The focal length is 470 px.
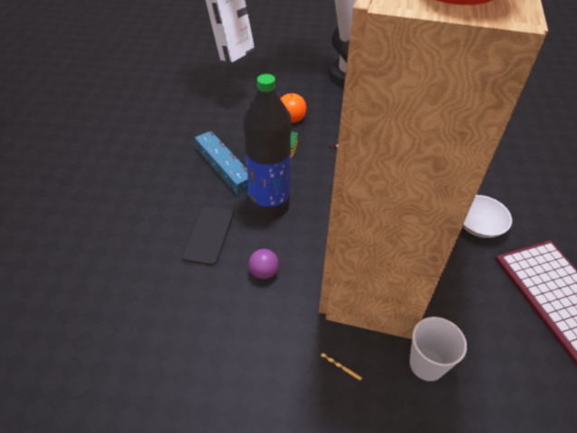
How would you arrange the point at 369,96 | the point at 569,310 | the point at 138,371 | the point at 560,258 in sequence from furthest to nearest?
the point at 560,258, the point at 569,310, the point at 138,371, the point at 369,96

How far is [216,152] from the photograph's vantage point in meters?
1.092

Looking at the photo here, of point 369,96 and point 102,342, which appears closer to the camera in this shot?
point 369,96

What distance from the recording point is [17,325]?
83.2cm

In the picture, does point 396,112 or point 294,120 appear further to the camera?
point 294,120

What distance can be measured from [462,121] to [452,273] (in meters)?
0.495

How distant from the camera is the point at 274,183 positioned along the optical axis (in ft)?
3.041

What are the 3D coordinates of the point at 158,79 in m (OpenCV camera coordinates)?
(-0.375, -0.393, 1.357)

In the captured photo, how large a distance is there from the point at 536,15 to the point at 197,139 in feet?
2.694

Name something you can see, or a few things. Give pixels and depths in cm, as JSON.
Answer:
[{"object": "ball", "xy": [263, 264], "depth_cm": 86.3}, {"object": "cup", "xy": [435, 347], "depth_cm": 79.4}, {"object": "bottle", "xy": [267, 151], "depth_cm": 86.4}, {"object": "box", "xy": [223, 162], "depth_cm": 106.9}]

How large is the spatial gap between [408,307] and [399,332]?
81mm

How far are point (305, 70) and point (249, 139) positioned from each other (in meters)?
0.623

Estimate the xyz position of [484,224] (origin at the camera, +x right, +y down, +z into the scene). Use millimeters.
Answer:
(415, 16, 996)

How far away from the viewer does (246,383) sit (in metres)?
0.767

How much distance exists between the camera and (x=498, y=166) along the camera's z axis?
44.23 inches

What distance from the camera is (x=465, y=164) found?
52.6cm

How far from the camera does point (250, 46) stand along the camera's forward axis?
1.175 metres

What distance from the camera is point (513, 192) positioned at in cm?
106.6
